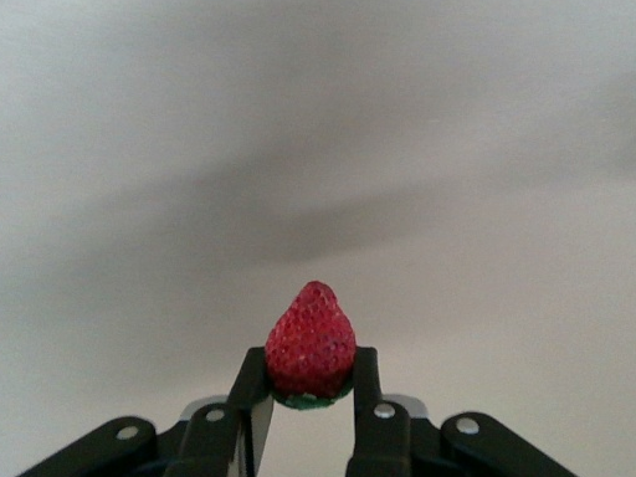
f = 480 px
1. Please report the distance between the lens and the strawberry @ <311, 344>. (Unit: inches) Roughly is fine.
6 inches
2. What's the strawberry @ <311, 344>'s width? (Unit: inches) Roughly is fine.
1 inch
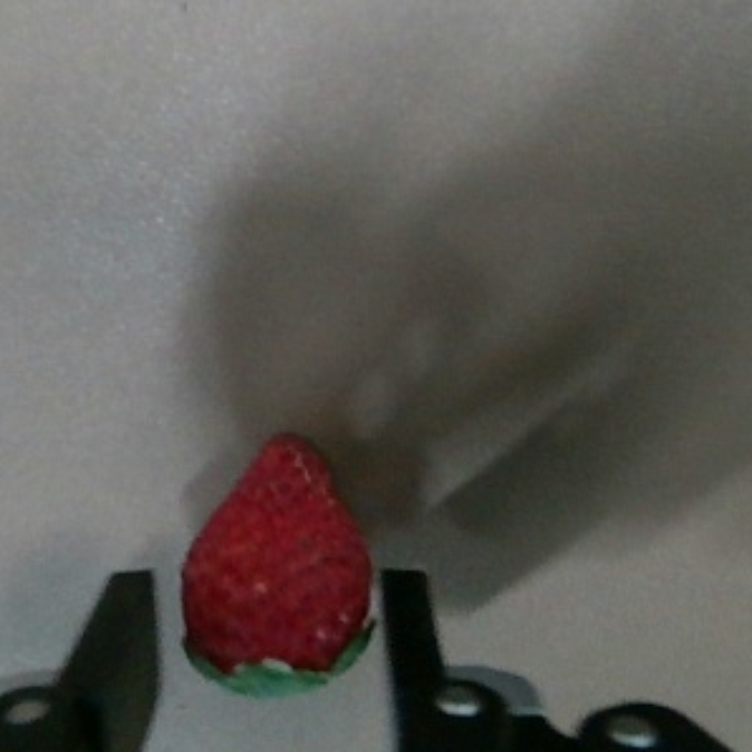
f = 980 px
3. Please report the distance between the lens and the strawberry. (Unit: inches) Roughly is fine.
5 inches
